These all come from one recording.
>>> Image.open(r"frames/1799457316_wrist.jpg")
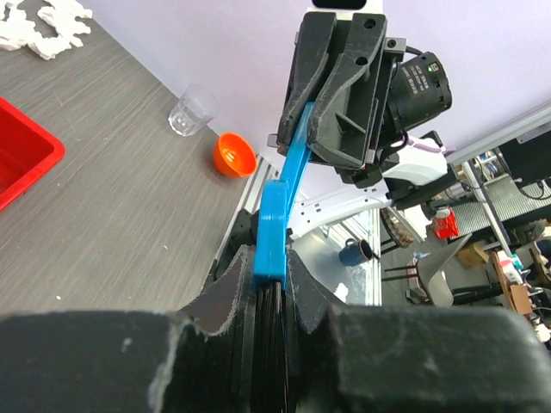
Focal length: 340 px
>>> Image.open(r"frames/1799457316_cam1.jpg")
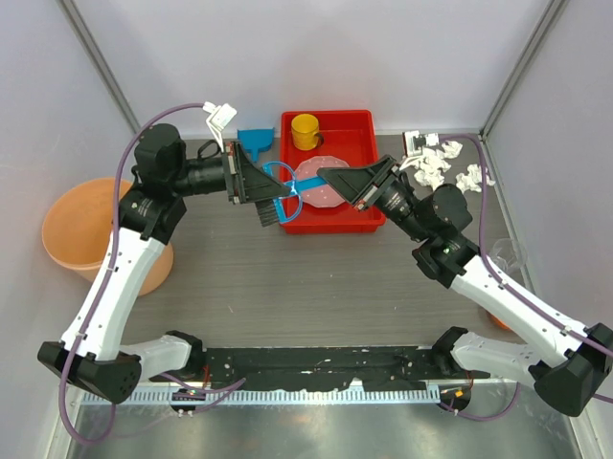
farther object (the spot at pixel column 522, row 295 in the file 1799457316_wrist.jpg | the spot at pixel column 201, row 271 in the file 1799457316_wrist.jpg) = the spot at pixel column 522, row 295 in the file 1799457316_wrist.jpg
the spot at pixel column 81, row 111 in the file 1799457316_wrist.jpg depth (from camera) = 59.1 centimeters
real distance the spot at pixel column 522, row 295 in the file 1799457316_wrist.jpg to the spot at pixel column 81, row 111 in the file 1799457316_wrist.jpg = 366.9 centimeters
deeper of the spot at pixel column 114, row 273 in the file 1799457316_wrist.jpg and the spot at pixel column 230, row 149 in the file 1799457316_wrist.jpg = the spot at pixel column 230, row 149 in the file 1799457316_wrist.jpg
